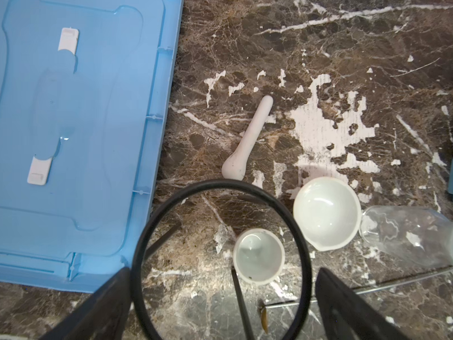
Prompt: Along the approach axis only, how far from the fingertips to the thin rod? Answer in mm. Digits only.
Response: 66

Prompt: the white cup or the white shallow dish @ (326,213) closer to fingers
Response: white cup

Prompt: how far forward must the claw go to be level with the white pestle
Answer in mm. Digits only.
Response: 128

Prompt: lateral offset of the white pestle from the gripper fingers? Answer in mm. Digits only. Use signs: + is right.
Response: 29

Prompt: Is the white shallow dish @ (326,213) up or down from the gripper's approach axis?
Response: down

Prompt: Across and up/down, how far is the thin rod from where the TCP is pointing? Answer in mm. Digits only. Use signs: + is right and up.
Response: (188, -102)

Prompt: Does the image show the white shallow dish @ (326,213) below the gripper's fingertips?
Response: no

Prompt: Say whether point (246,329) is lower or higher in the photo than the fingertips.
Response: lower

